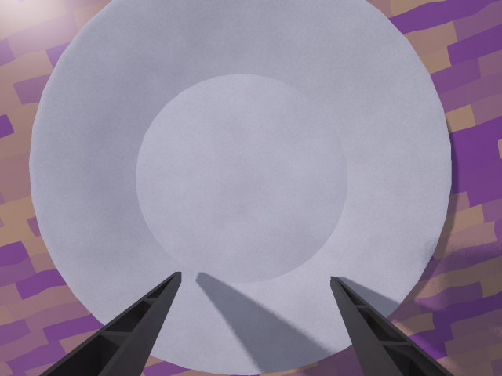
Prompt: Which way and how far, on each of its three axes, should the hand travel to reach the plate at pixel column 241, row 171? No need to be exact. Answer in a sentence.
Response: The displacement from the fingertips to the plate in the end-effector frame is 1 centimeter to the left, 5 centimeters up and 1 centimeter forward.

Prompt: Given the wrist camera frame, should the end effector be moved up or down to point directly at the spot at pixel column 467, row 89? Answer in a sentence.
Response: In the gripper's camera frame, the direction toward the spot at pixel column 467, row 89 is up.

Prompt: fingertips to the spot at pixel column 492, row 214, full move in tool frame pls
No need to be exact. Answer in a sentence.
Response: Along the gripper's own axes, the spot at pixel column 492, row 214 is offset from the fingertips by 12 centimeters to the right, 3 centimeters up and 2 centimeters forward.

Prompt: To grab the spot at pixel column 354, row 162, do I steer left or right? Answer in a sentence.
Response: Aligning the TCP with the spot at pixel column 354, row 162 requires a shift to the right.

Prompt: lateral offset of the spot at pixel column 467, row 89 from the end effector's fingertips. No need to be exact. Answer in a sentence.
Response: The arm's lateral step to align the jaws with the spot at pixel column 467, row 89 is 10 centimeters to the right.

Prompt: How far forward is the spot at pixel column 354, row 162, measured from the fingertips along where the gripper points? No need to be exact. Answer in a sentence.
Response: The gripper's remaining advance to be level with the spot at pixel column 354, row 162 is 1 centimeter.

